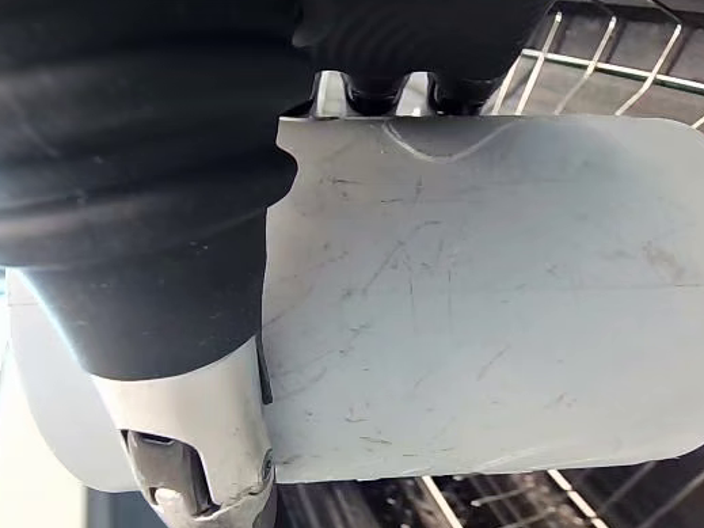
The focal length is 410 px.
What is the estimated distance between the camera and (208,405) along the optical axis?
0.061m

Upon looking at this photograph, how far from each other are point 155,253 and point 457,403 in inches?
2.60

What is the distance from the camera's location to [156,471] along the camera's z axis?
0.063m

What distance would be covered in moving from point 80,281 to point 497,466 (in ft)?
0.295

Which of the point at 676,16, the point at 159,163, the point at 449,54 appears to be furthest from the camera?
the point at 676,16

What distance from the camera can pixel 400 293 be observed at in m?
0.082

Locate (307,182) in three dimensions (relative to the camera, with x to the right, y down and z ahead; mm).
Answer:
(-9, -17, 83)

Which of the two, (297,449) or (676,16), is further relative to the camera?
(676,16)

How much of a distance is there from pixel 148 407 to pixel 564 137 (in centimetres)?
9.8

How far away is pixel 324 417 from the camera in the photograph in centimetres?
8.2

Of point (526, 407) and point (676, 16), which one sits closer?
point (526, 407)

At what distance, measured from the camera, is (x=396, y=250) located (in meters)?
0.082

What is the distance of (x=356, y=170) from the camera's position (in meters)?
0.085

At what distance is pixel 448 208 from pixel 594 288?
3.4cm

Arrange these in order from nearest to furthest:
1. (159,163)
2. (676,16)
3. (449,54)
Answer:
(159,163) < (449,54) < (676,16)

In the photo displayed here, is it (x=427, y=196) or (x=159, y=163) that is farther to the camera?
(x=427, y=196)

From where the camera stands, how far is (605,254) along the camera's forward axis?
0.089 meters

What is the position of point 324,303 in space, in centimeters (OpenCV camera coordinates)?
(-0.5, 0.8, 7.9)

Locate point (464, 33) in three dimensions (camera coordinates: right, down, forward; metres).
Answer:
(0.017, -0.035, 0.066)

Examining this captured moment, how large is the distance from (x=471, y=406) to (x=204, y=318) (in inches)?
2.31

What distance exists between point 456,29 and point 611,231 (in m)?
0.053

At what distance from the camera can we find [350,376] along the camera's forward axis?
8.1 cm

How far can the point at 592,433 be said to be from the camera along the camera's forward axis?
92mm
